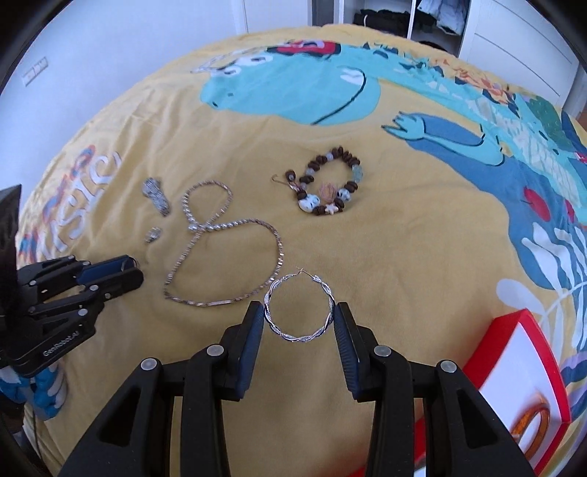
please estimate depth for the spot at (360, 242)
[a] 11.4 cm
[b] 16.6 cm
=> b
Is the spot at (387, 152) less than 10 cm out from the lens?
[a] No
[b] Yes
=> a
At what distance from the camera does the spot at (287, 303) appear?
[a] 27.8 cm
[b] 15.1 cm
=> b
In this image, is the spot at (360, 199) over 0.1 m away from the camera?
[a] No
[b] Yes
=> b
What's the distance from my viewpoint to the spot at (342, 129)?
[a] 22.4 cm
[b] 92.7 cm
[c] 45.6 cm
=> a
